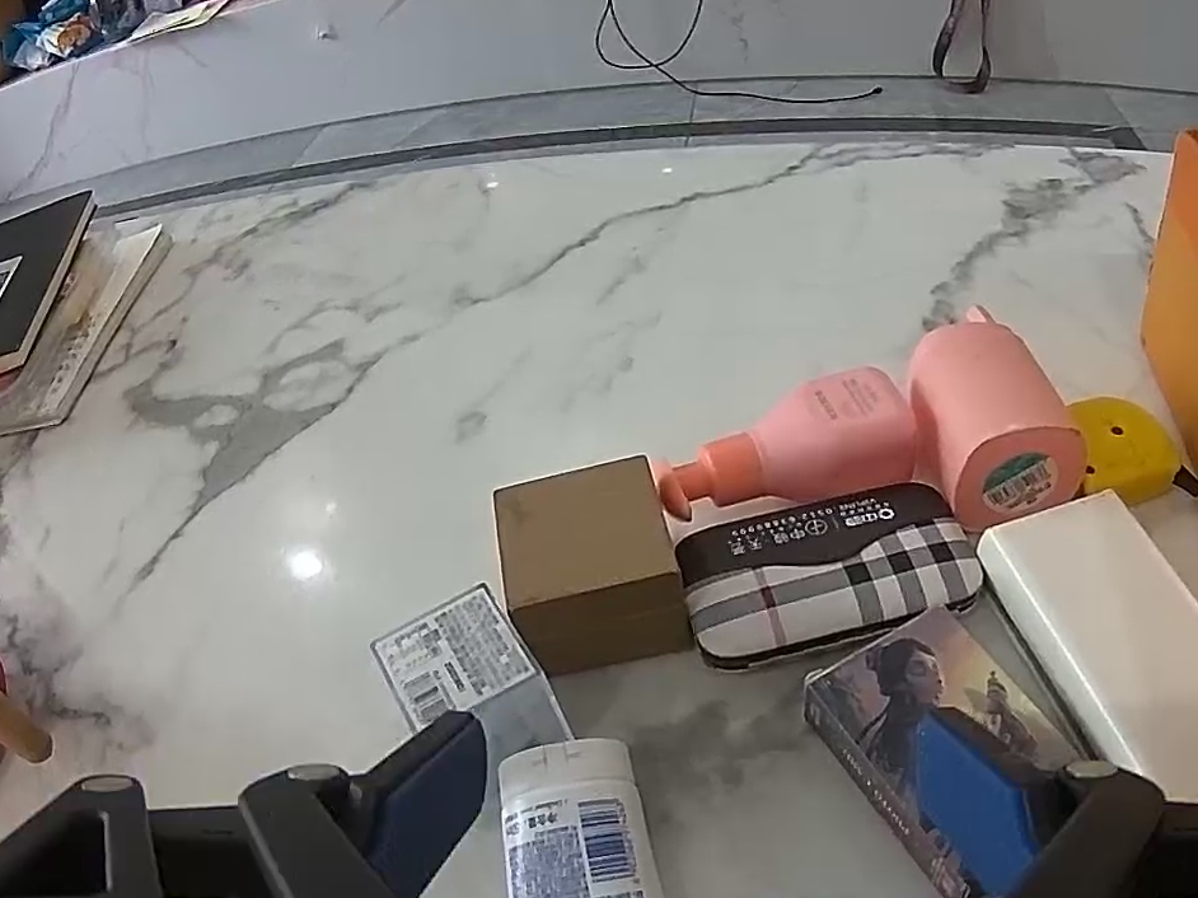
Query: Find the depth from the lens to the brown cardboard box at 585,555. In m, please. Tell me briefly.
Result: 0.320m from the camera.
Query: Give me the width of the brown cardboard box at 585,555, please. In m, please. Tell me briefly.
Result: 0.058m
